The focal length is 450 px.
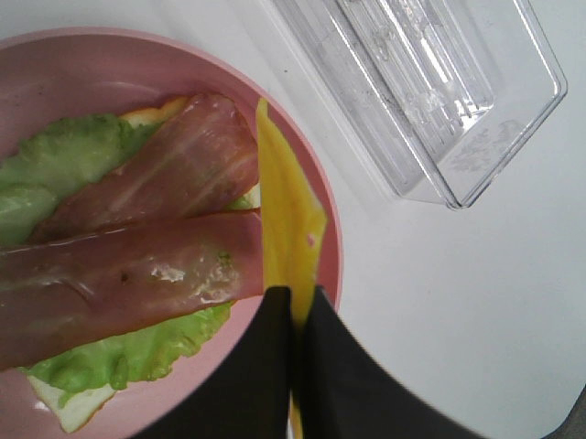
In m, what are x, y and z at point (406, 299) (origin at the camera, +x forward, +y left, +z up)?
(0.303, -0.077, -0.067)

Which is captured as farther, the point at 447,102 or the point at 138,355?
the point at 447,102

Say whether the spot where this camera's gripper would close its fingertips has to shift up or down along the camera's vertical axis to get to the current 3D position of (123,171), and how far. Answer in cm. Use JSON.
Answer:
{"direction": "up", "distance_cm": 4.4}

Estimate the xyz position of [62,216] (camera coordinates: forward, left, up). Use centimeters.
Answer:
(18.0, 9.0, -0.7)

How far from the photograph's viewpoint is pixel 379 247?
0.293 m

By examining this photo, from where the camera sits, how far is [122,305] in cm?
18.5

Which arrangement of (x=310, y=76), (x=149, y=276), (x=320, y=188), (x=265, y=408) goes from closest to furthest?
(x=265, y=408)
(x=149, y=276)
(x=320, y=188)
(x=310, y=76)

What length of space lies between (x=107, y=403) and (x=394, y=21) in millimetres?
277

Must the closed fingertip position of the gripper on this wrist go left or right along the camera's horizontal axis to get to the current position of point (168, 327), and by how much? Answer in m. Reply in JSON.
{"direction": "left", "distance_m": 0.054}

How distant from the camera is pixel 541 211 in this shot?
1.214ft

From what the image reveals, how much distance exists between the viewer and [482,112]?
338 millimetres

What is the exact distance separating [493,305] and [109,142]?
292mm

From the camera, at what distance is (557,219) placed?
1.243 ft

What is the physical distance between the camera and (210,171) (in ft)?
0.676

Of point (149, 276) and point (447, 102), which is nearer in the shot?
point (149, 276)

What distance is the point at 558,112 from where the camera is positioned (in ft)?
1.255

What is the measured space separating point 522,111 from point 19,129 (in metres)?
0.300

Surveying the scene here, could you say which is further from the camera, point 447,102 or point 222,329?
point 447,102

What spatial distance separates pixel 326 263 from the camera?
24.4 cm

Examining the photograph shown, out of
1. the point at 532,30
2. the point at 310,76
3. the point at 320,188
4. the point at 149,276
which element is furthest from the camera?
the point at 532,30

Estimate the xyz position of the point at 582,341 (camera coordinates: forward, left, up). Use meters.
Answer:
(0.394, -0.252, -0.123)

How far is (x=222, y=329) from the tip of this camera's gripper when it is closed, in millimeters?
125

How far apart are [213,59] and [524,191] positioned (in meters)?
0.273

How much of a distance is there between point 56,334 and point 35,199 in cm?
5.2

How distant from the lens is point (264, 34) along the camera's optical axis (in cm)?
25.8

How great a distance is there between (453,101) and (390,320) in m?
0.160

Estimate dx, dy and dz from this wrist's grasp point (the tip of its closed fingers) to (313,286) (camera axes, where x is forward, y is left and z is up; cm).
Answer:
(-0.8, -0.6, 1.0)
